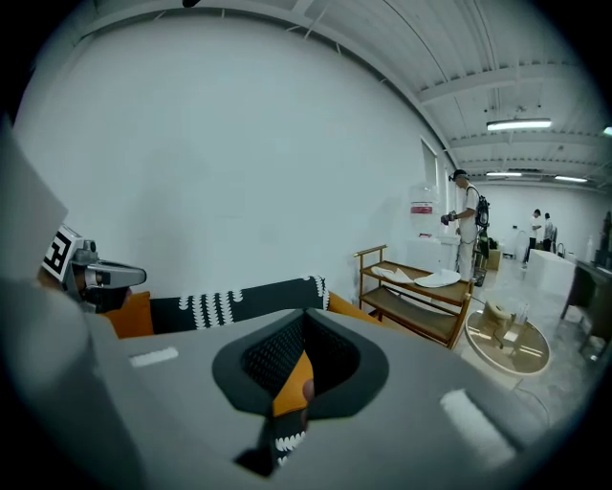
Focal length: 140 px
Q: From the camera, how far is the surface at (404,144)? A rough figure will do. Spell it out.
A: one hundred thirty-one centimetres
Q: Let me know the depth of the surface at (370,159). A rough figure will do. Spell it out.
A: one hundred four centimetres
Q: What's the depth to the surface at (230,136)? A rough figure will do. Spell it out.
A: fifty-seven centimetres
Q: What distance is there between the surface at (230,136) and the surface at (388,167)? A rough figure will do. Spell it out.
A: one hundred thirty centimetres
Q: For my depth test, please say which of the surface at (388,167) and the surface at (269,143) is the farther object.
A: the surface at (388,167)
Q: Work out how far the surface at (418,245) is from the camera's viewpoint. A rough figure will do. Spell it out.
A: one hundred six centimetres
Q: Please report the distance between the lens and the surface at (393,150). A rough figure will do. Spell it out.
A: one hundred twenty centimetres
